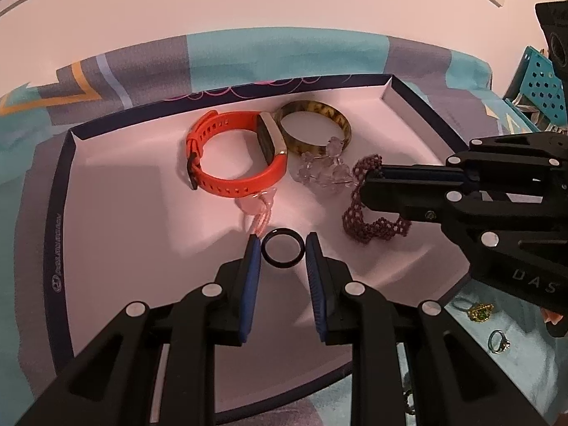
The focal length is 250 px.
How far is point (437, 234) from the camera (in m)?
0.15
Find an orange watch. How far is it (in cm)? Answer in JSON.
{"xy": [213, 122], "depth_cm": 17.5}
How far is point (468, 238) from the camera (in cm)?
7.4
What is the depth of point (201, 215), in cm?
14.3
